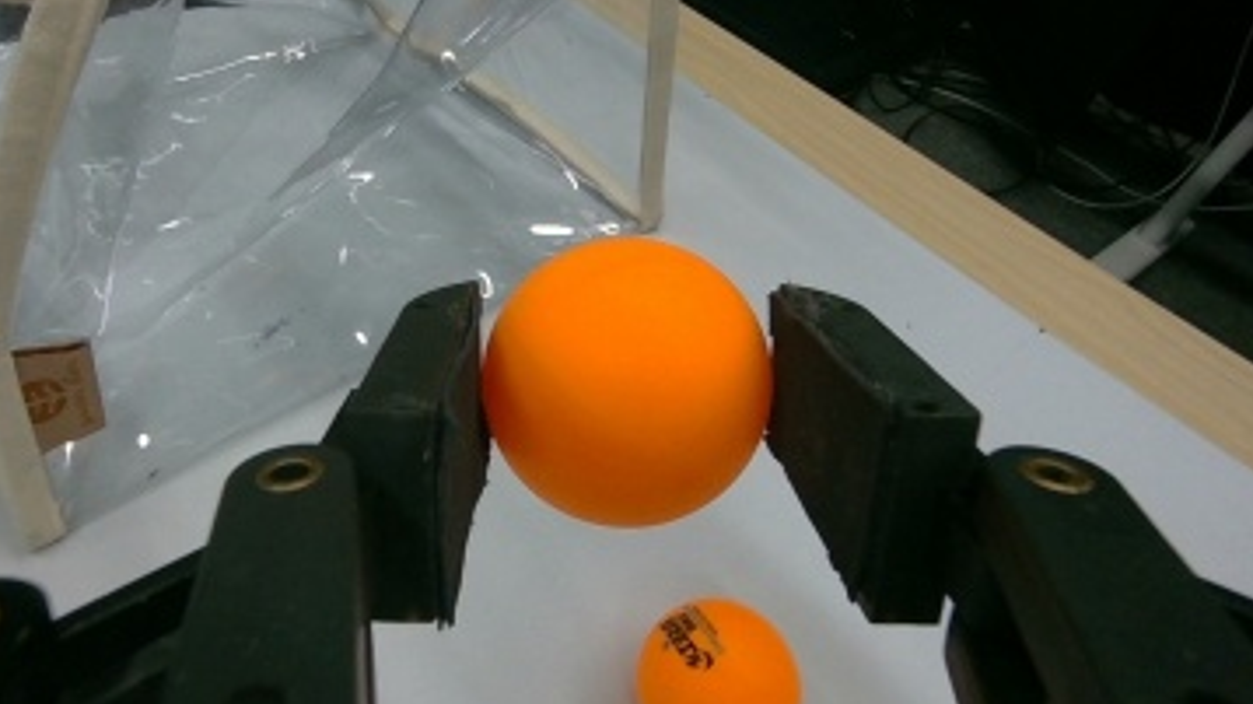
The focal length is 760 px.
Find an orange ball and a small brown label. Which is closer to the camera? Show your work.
Orange ball: at (624, 355), depth ≈ 8.3 cm
Small brown label: at (54, 366), depth ≈ 19.8 cm
Depths: 8.3 < 19.8
Closer: orange ball
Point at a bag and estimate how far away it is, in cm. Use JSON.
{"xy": [197, 141], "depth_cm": 33.8}
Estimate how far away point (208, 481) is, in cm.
23.1
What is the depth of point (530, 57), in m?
0.416
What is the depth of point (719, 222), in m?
0.340
